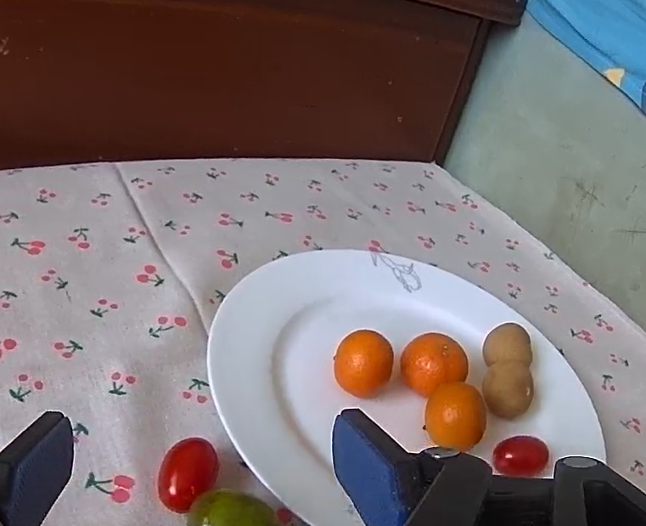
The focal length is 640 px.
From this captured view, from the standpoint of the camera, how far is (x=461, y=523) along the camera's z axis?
81 millimetres

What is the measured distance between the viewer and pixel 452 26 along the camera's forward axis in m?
0.482

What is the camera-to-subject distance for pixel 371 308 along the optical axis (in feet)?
1.124

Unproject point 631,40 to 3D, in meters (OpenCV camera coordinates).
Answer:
(0.226, -0.154, 0.395)

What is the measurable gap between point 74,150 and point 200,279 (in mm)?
155

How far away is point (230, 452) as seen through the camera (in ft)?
0.800

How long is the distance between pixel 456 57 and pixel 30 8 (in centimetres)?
33.5

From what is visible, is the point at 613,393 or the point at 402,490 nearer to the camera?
the point at 402,490

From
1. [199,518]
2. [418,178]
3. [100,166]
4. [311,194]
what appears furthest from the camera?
[418,178]

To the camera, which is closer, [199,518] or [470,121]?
[199,518]

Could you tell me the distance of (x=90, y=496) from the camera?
207mm

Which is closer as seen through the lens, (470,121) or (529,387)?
(529,387)

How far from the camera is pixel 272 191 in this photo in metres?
0.421

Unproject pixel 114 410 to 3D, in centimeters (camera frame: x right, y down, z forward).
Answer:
(-8.2, 6.0, 23.9)

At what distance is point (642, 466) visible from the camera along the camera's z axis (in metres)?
0.309

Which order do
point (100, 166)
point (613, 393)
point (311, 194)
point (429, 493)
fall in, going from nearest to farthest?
1. point (429, 493)
2. point (613, 393)
3. point (100, 166)
4. point (311, 194)

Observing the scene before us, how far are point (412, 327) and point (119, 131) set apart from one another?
232 mm

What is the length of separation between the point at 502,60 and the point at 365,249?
0.773 feet

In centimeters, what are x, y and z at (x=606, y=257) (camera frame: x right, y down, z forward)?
(21.0, -0.5, 43.4)

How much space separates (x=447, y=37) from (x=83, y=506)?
43.4 cm

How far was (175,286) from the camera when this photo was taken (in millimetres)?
313

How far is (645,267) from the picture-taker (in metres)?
0.404

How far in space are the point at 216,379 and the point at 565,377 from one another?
19.5 cm
